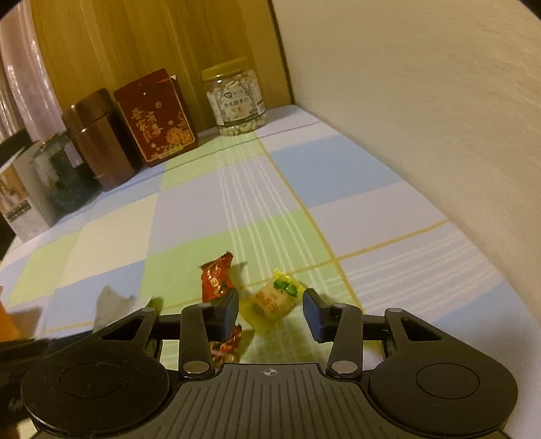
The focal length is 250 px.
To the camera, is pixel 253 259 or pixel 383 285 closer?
pixel 383 285

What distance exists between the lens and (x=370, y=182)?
0.255 m

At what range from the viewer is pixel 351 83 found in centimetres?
27.5

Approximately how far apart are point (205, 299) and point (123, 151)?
397 millimetres

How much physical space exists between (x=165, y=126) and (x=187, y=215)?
0.745ft

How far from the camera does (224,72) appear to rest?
37.0 cm

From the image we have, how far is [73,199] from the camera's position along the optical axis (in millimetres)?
411

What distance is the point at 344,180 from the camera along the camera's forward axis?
0.875 ft

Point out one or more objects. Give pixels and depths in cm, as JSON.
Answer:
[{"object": "yellow candy", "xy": [276, 299], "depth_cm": 17.1}, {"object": "red candy", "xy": [216, 277], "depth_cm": 18.4}]

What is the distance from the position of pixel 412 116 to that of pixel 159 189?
35.4 centimetres

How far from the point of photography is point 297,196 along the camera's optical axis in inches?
10.44

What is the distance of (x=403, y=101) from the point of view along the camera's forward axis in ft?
0.653

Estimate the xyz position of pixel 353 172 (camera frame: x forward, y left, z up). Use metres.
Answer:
(0.274, -0.097, 0.071)

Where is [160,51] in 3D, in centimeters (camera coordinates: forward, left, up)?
(38.0, 22.2, 36.9)

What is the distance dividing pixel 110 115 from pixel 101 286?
0.333 m

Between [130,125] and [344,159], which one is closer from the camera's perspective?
[344,159]

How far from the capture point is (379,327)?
8.1 cm

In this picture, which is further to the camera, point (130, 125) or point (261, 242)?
point (130, 125)
